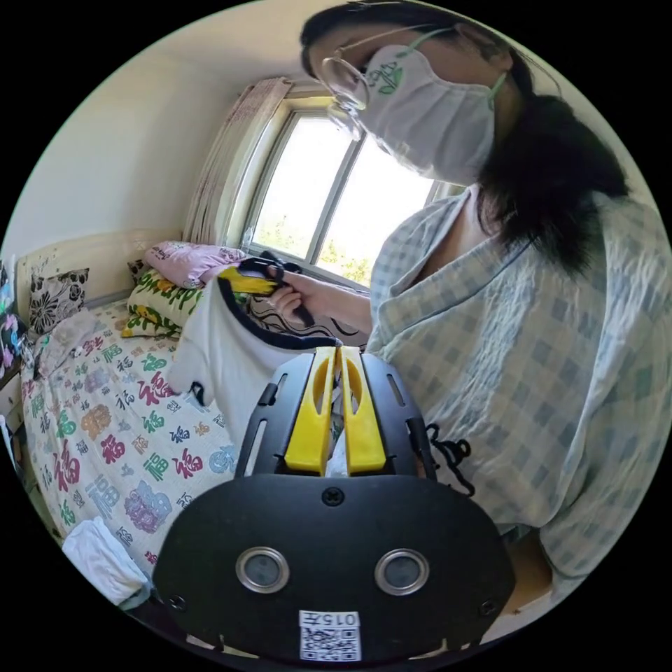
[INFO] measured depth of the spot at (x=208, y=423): 69.6cm
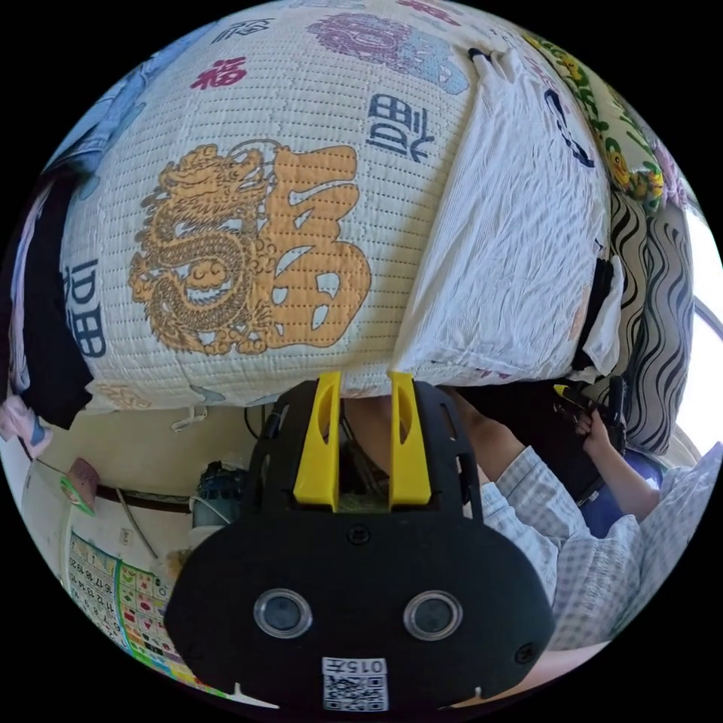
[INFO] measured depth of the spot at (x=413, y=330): 18.1cm
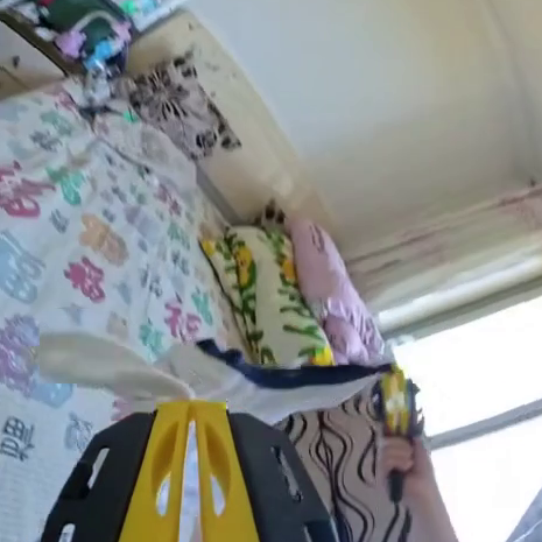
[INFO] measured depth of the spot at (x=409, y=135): 204.9cm
